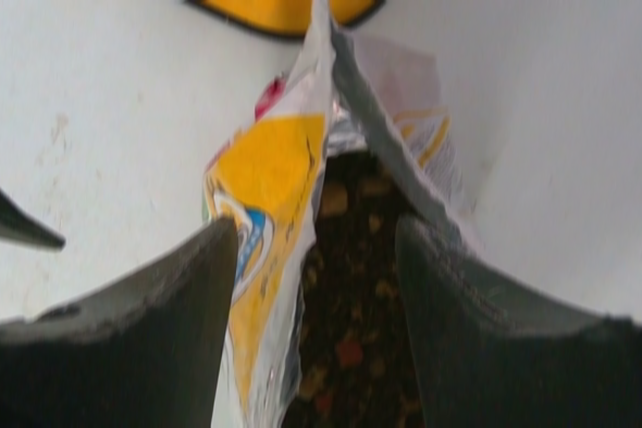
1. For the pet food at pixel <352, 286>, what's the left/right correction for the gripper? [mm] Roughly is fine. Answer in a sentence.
The off-center distance of the pet food at pixel <352, 286> from the gripper centerline is 22 millimetres to the right.
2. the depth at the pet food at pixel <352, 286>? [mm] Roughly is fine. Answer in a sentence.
The camera sees the pet food at pixel <352, 286> at a depth of 281 millimetres.
